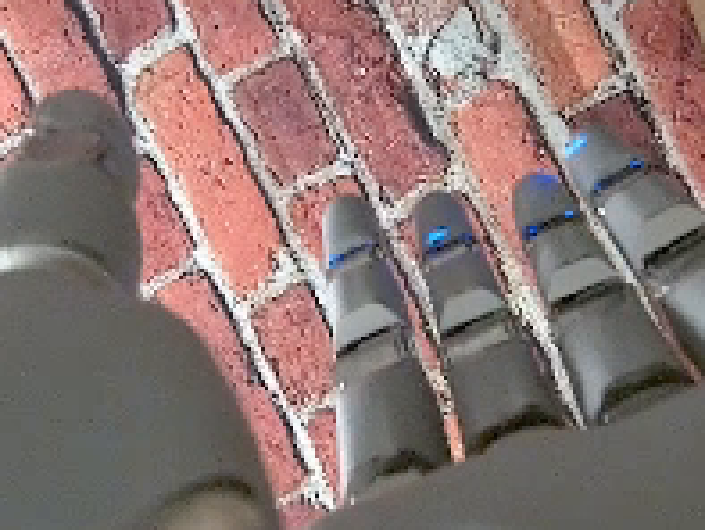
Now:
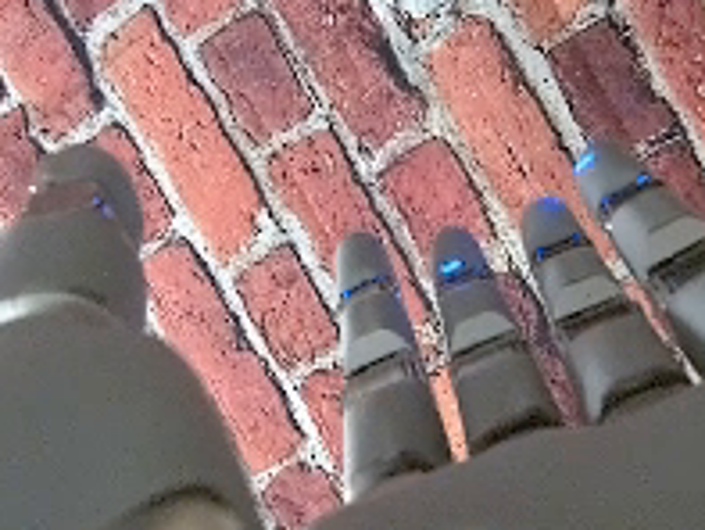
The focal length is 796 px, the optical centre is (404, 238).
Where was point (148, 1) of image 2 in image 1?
[185, 40]
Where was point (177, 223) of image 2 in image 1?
[197, 255]
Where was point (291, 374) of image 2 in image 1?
[300, 410]
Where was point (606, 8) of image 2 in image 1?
[627, 82]
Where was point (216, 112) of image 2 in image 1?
[244, 151]
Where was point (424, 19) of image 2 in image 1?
[452, 78]
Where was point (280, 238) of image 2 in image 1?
[297, 277]
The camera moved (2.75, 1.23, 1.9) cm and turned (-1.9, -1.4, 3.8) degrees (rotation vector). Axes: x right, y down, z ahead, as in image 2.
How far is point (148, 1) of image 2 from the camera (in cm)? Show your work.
Same point in image 1: (185, 40)
Lens distortion: small, but non-square pixels can throw off triangulation
Depth: about 59.1 cm
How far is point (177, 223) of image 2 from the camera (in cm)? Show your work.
Same point in image 1: (197, 255)
Lens distortion: small
Corrected for the turn = (197, 255) rotated by (1.9, 1.4, -3.8) degrees = (218, 242)
Parallax in x = 218 - 177 = 41 px
Pixels from centre = 218 - 404 = -186 px
Depth = (focal length * move right - pixels from centre * move ahead) / parallax = (796 * 2.75 - (-186) * 1.9) / 41 = (2189 - (-353.4)) / 41 = 2542.4 / 41 = 62.0 cm
